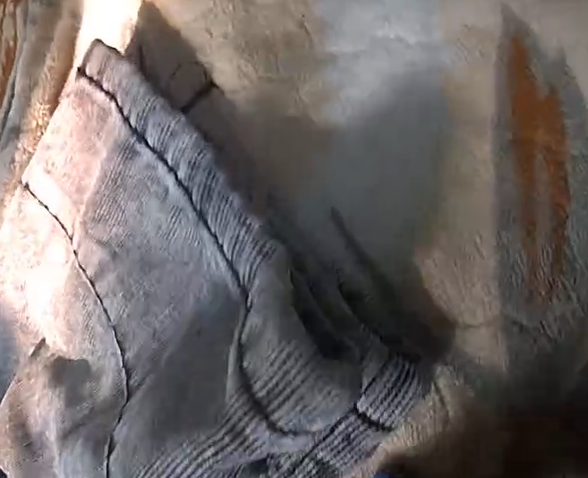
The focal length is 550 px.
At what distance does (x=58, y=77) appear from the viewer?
0.774 feet

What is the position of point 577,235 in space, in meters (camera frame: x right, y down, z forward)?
(0.054, -0.002, 0.094)

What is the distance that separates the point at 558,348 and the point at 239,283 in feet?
0.230

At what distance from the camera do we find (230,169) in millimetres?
148

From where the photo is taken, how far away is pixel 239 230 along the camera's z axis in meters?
0.127

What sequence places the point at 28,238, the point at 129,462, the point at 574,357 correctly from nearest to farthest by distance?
the point at 574,357 → the point at 129,462 → the point at 28,238

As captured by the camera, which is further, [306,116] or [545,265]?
[306,116]

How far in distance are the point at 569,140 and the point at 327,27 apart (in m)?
0.067

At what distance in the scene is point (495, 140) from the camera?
4.16 inches

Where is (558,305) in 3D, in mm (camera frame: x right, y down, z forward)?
(50, 11, 95)

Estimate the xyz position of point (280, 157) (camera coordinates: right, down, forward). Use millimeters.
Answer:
(-3, -21, 139)

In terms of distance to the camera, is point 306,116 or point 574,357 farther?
point 306,116

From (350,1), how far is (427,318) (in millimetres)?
79

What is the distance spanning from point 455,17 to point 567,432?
0.288 ft

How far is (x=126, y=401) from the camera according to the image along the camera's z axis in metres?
0.139

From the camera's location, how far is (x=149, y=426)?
121 millimetres

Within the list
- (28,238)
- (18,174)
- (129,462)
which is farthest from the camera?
(18,174)

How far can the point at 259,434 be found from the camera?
10.2 cm

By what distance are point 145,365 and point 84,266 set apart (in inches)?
1.88

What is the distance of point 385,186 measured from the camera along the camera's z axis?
0.393 ft

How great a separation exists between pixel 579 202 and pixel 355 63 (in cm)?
6.1

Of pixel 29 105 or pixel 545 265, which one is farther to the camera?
pixel 29 105

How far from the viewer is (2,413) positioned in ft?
0.656
